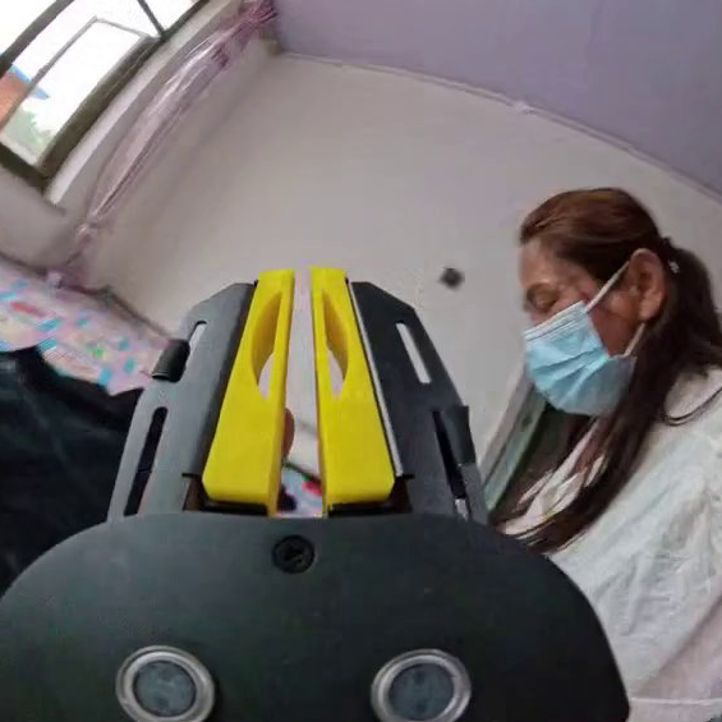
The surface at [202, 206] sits 1.6 metres from the camera.
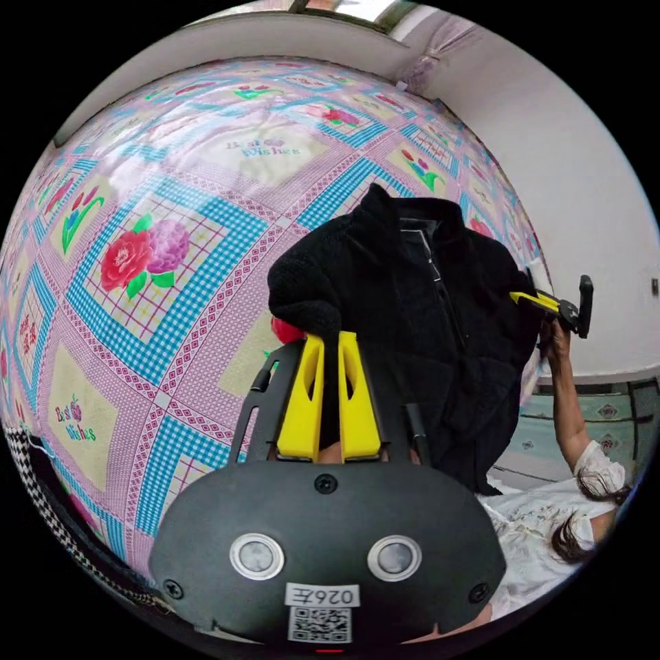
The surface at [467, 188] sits 0.4 metres from the camera.
